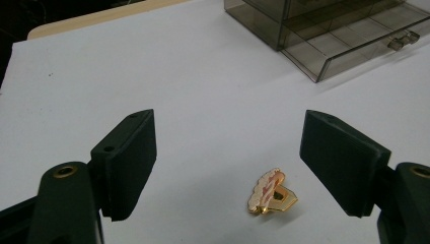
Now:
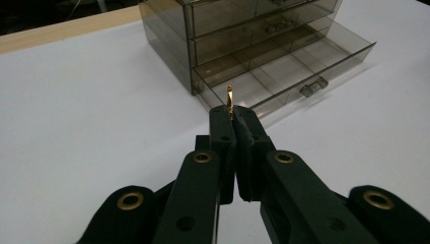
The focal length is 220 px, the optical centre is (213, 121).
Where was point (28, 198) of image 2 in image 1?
hidden
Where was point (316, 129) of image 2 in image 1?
[408, 80]
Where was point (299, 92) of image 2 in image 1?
[387, 46]
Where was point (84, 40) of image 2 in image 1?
[167, 10]
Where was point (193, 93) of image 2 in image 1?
[277, 48]
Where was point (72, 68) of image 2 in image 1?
[161, 31]
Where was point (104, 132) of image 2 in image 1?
[200, 78]
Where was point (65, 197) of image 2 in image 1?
[176, 124]
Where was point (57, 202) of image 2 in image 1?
[170, 128]
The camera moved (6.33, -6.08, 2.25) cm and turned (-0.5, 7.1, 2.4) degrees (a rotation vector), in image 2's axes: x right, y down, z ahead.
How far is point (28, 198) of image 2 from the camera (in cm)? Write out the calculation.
In image 1: hidden, so can't triangulate
Estimated depth ≈ 18.3 cm
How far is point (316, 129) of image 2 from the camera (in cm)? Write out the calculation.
In image 1: (408, 80)
Lens distortion: small
Without the rotation = (408, 80) rotated by (0.5, -7.1, -2.4) degrees = (363, 75)
Shift in y = 75 − 129 = -54 px
Pixels from centre = 75 − 121 = -46 px
Depth = (focal length × move down − pixels from centre × move ahead) ÷ shift = (220 × (-6.08) − (-46) × 2.25) ÷ (-54) = (-1337.6 − (-103.5)) ÷ (-54) = -1234.1 ÷ (-54) = 22.9 cm
